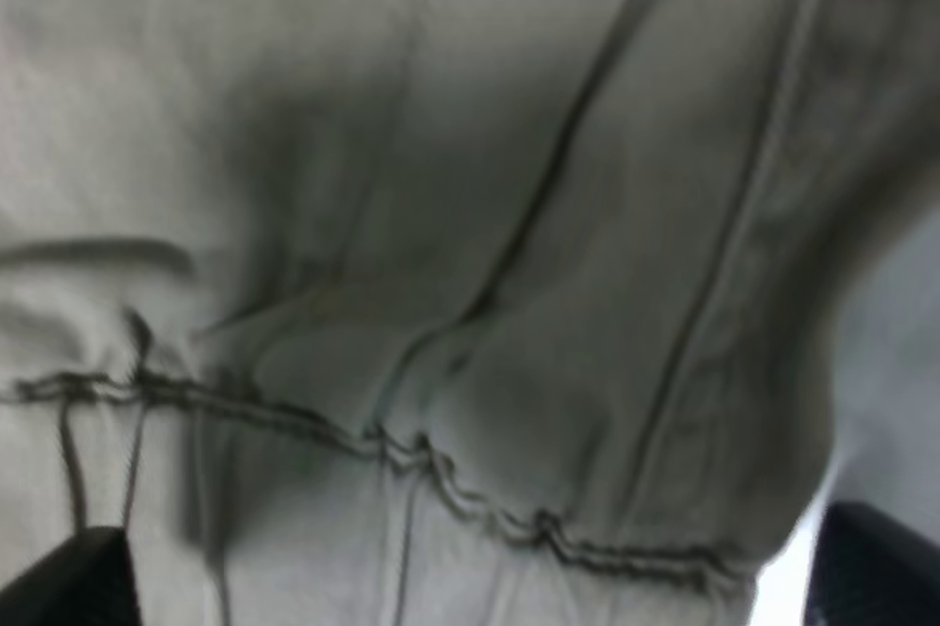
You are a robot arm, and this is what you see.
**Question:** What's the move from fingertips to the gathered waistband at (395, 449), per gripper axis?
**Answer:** Your fingertips get to the gathered waistband at (395, 449) if you move the hand 0.9 cm left, 1.7 cm up and 0.5 cm forward.

